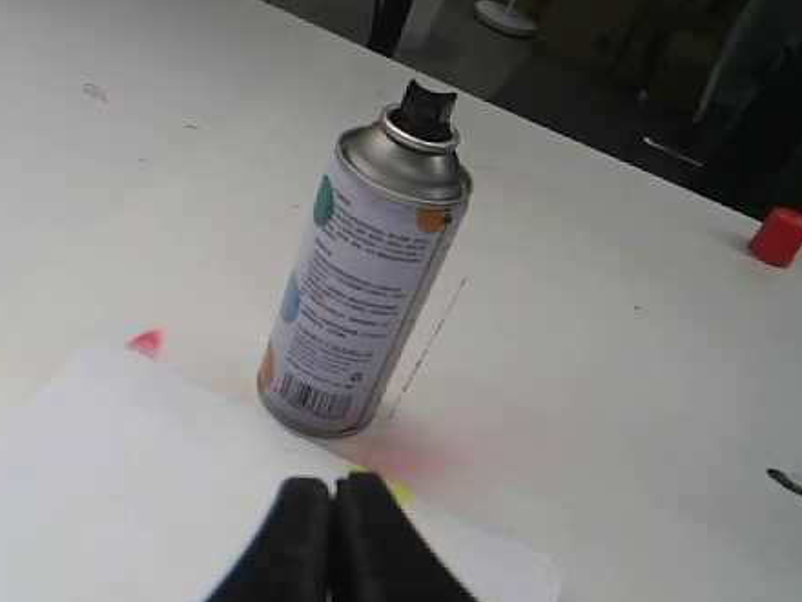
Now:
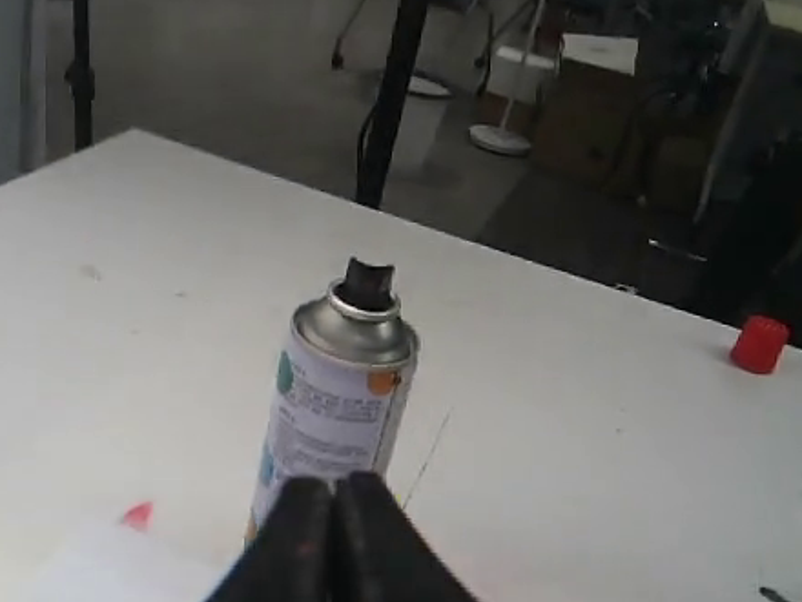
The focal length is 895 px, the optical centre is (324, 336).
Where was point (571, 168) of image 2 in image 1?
[575, 56]
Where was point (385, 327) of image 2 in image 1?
[440, 161]
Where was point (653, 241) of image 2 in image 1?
[648, 139]
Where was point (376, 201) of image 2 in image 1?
[391, 57]
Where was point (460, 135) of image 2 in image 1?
[466, 9]
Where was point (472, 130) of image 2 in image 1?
[478, 5]
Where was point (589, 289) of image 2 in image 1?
[612, 165]
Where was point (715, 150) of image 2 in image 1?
[724, 50]
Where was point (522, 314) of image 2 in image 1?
[544, 184]
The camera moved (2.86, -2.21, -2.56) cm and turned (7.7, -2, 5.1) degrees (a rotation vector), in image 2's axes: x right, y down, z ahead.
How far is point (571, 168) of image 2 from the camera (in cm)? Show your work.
In image 1: (575, 56)
Lens distortion: small
Corrected for the turn = (575, 56) rotated by (-7.7, 2, -5.1) degrees = (580, 159)
Parallax in x = 580 - 571 = 9 px, too small to triangulate
Depth ≈ 351.0 cm
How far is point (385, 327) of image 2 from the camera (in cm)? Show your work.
In image 1: (440, 161)
Lens distortion: small
Corrected for the turn = (440, 161) rotated by (-7.7, 2, -5.1) degrees = (459, 272)
Parallax in x = 459 - 385 = 74 px
Pixels from centre = 459 - 324 = 135 px
Depth = (focal length · move right - pixels from centre · move ahead) / parallax = (895 · 2.86 - 135 · (-2.56)) / 74 = (2559.7 - (-345.6)) / 74 = 2905.3 / 74 = 39.3 cm
